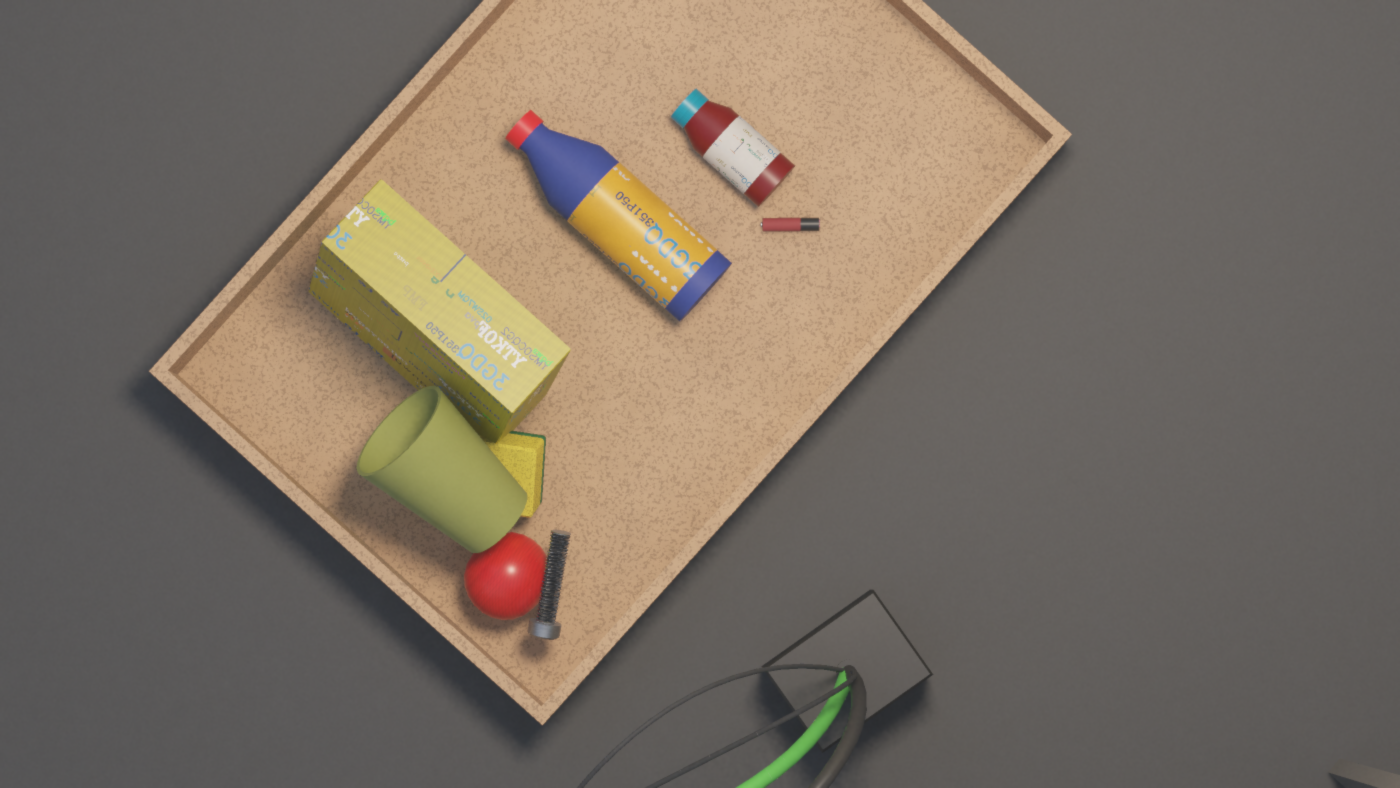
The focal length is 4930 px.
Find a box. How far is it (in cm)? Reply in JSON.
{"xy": [435, 313], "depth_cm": 362.5}
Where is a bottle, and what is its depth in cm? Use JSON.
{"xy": [621, 216], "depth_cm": 374.7}
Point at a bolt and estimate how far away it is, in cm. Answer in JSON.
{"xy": [551, 588], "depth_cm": 373.8}
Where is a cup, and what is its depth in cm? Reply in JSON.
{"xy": [442, 471], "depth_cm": 366.5}
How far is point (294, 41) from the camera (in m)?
3.816
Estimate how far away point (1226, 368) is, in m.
3.805
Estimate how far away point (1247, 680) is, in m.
3.796
